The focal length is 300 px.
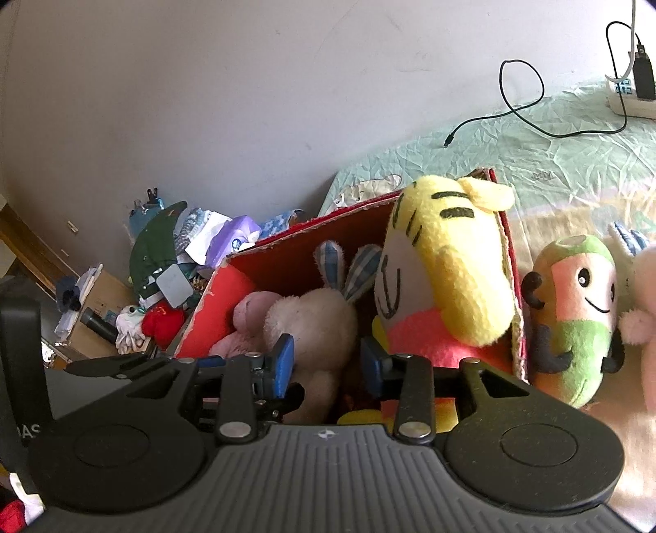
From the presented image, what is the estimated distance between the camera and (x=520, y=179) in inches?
12.75

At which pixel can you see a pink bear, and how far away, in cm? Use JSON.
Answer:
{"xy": [250, 312], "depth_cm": 29.2}

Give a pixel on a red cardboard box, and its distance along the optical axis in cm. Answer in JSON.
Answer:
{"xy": [287, 263], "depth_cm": 31.7}

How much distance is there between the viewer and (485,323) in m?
0.106

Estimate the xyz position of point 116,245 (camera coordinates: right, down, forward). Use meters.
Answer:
(-1.036, -0.103, 1.240)

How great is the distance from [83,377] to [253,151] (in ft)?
2.110

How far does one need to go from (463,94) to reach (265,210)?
1.909 ft

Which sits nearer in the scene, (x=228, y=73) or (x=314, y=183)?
(x=228, y=73)

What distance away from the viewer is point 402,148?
1.817 feet

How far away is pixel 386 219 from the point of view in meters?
0.237

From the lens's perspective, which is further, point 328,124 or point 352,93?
point 328,124

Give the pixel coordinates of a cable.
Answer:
[517, 107]

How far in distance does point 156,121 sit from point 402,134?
62.4 cm

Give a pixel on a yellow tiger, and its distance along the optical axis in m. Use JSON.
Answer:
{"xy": [447, 263], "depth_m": 0.117}

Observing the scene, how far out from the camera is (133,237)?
1013 mm

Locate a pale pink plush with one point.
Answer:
[644, 320]

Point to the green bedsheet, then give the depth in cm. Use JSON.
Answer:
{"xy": [554, 152], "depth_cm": 30.9}

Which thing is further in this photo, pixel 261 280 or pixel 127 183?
pixel 127 183

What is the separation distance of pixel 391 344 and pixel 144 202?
1.043 meters

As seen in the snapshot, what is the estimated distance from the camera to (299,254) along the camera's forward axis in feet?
0.985

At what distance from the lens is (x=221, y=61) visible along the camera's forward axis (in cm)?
50.8

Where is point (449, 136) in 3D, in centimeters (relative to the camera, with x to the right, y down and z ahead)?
(21.1, -22.5, 46.5)

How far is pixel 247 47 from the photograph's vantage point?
477 millimetres
